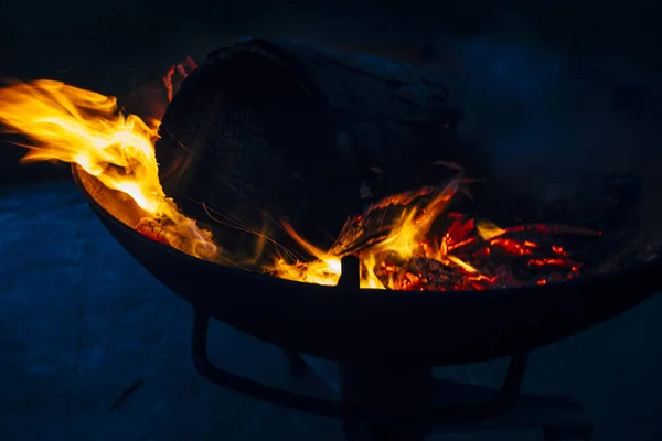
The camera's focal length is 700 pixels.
Input: I need the width of the burning log.
Output: I'd say 19.7 cm.
